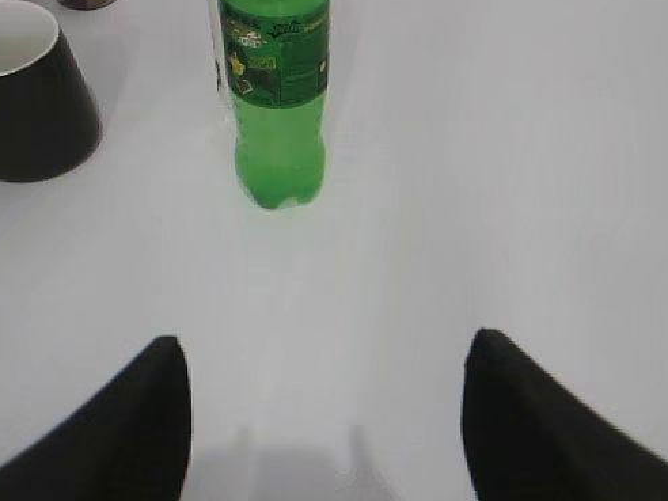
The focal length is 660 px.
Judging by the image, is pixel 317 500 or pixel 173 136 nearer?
pixel 317 500

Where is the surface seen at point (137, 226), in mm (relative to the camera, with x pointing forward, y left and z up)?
(431, 127, 16)

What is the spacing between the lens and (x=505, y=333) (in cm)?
39.2

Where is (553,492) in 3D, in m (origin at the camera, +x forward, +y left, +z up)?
(0.081, -0.026, -0.029)

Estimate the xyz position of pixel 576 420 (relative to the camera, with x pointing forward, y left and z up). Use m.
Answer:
(0.088, -0.032, -0.022)

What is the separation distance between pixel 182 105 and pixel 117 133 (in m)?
0.052

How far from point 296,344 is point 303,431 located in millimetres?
51

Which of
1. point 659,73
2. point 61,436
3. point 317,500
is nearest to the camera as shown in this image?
point 61,436

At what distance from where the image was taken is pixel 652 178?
1.529ft

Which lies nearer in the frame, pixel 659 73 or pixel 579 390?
pixel 579 390

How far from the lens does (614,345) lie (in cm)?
38.9

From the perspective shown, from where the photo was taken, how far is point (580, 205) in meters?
0.450

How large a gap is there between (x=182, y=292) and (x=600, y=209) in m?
0.279

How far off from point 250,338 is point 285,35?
16.9 centimetres

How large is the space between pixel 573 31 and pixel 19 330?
479 millimetres

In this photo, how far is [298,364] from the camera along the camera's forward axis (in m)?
0.377

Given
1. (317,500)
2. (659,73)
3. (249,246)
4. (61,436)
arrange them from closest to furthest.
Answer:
(61,436)
(317,500)
(249,246)
(659,73)

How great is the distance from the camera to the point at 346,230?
0.433 metres

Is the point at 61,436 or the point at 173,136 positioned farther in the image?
the point at 173,136

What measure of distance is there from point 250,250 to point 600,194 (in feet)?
0.790

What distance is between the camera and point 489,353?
10.7cm

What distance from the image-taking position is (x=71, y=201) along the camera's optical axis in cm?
44.2

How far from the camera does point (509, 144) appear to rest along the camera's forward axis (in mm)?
482
